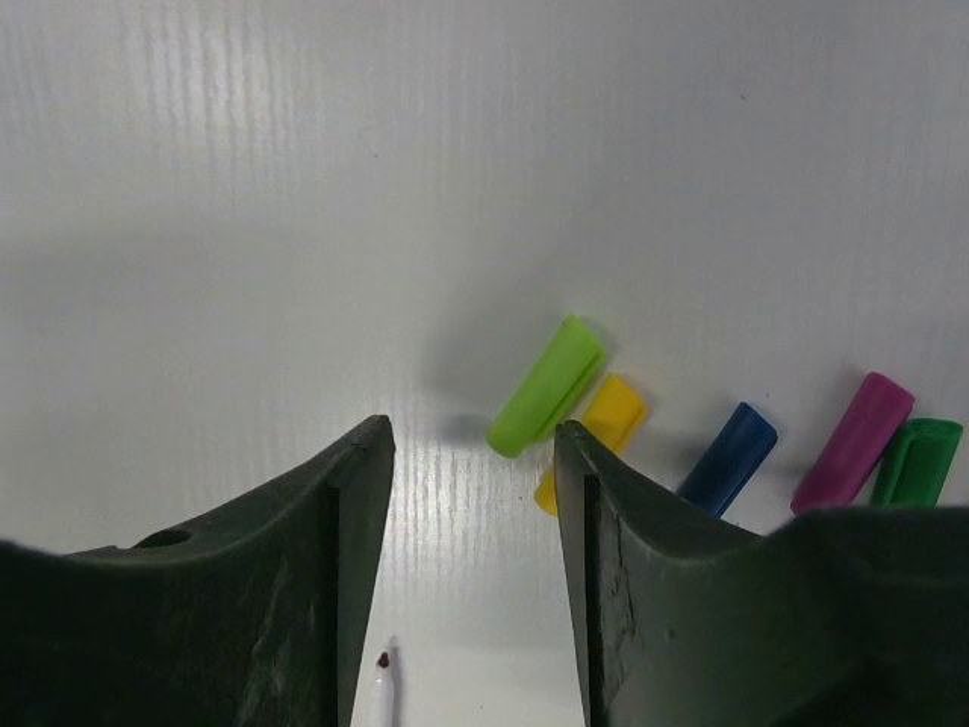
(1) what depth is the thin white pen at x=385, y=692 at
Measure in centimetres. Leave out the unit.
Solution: 18.9
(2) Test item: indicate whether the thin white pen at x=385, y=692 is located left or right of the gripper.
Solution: left
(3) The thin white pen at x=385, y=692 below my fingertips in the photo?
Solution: yes
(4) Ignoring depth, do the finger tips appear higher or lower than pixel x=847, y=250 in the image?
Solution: lower
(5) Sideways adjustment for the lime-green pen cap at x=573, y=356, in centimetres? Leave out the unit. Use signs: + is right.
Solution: +2.3
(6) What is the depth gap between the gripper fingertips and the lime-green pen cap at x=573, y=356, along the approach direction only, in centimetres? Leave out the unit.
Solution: 1.7
